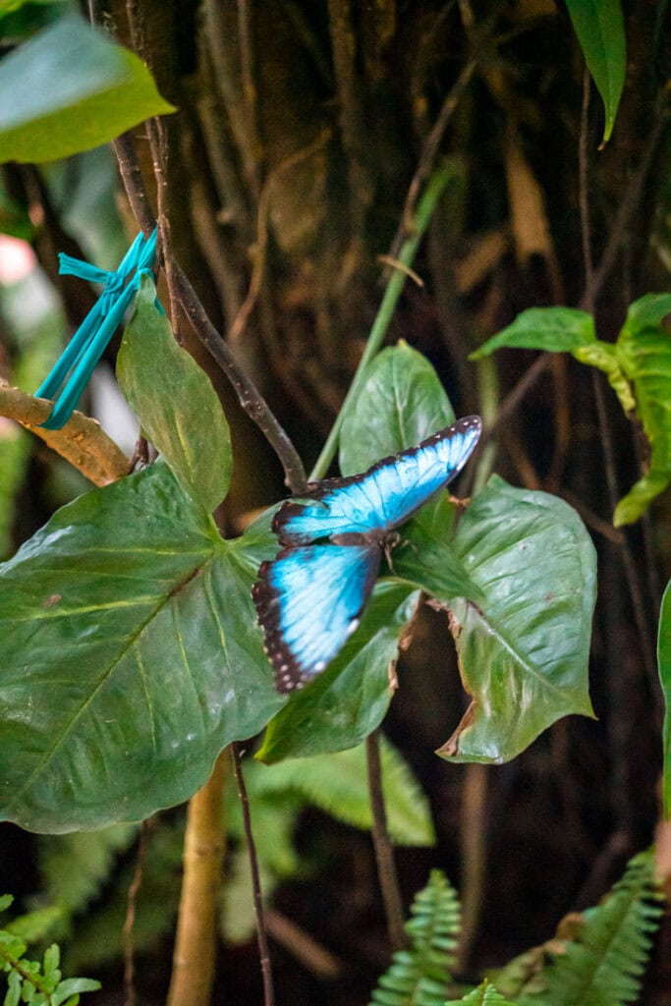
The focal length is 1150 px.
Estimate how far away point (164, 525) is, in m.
0.500
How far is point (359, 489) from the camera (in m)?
0.480
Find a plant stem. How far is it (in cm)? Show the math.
Location: (208, 330)
Opposite edges: (115, 142), (302, 490)
Size in the image = sqrt((302 - 115)**2 + (490 - 142)**2) = 395 px
Real size ~ 17.4 cm
Distance = focal length * real size / size in the image = 1150 * 17.4 / 395 = 50.7 cm
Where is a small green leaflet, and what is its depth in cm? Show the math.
Location: (175, 403)
Opposite edges: (142, 276), (217, 505)
Size in the image = sqrt((217 - 142)**2 + (505 - 276)**2) = 241 px
Real size ~ 9.9 cm
Distance = focal length * real size / size in the image = 1150 * 9.9 / 241 = 47.2 cm
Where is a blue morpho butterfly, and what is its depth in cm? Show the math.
Location: (344, 550)
Opposite edges: (265, 651), (469, 416)
Size in the image = sqrt((469 - 265)**2 + (651 - 416)**2) = 311 px
Real size ~ 11.8 cm
Distance = focal length * real size / size in the image = 1150 * 11.8 / 311 = 43.6 cm
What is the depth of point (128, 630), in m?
0.485
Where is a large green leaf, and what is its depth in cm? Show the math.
Location: (521, 621)
Opposite edges: (507, 759), (533, 492)
Size in the image = sqrt((533 - 507)**2 + (759 - 492)**2) = 268 px
Real size ~ 11.3 cm
Distance = focal length * real size / size in the image = 1150 * 11.3 / 268 = 48.5 cm
